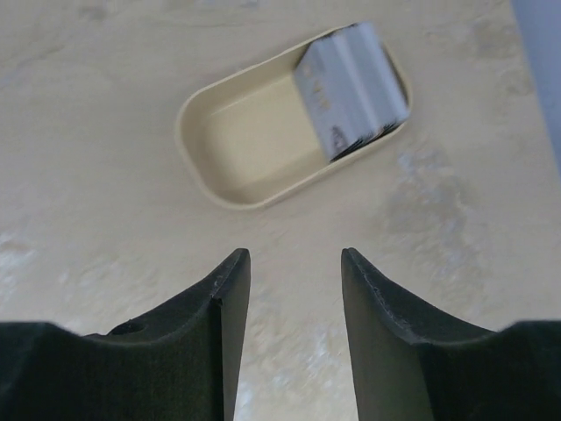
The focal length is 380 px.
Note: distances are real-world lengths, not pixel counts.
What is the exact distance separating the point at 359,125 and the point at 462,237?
15.2 centimetres

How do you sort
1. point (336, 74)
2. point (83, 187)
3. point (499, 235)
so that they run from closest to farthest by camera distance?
point (336, 74)
point (83, 187)
point (499, 235)

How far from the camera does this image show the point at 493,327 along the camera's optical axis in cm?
33.8

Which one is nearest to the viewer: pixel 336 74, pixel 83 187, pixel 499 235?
pixel 336 74

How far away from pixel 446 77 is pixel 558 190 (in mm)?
157

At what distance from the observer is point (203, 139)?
0.334m

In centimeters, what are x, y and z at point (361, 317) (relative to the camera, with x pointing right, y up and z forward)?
(2.3, -3.0, 10.5)

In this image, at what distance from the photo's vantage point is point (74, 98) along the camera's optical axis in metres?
0.329

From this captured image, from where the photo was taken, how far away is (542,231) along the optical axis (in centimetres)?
35.3

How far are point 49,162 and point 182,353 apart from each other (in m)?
0.314

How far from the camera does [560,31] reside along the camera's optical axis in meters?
0.364

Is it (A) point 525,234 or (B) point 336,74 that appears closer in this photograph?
(B) point 336,74

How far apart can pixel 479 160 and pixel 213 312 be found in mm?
345

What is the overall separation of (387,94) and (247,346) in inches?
9.18

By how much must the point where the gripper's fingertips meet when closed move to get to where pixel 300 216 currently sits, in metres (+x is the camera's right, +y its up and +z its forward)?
(0.012, 0.013, 0.184)

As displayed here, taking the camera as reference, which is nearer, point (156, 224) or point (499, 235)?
point (156, 224)

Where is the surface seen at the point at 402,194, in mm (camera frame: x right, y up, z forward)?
(112, 15, 345)

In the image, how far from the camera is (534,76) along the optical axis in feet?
1.243

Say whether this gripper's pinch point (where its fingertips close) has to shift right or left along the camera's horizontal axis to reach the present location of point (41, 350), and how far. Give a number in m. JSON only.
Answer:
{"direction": "left", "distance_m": 0.028}

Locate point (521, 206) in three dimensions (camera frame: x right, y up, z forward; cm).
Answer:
(23.3, 0.4, 35.4)

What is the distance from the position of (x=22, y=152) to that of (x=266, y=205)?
0.670 feet

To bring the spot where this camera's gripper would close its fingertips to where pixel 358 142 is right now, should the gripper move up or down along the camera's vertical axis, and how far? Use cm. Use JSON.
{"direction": "up", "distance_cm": 7.0}

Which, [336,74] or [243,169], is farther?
[243,169]

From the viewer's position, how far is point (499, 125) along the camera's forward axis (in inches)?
14.26

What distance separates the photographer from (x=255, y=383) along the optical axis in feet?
1.029

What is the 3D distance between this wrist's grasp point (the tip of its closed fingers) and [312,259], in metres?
0.184

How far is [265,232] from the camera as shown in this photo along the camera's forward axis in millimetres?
329
